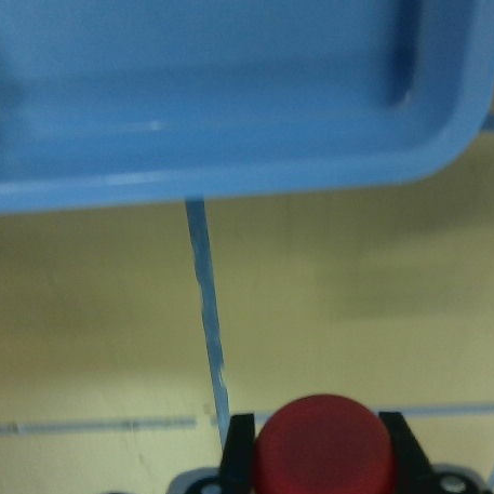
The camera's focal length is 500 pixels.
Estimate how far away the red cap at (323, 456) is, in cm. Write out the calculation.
True size ≈ 3.5 cm
Edge pixels: (255, 456), (392, 456)
Size in the image = 392 - 255 = 137 px
Depth = focal length · true size / size in the image = 500 · 3.5 / 137 = 12.8 cm
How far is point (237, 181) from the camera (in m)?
0.225
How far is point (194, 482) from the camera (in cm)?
11.4
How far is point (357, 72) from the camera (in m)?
0.224
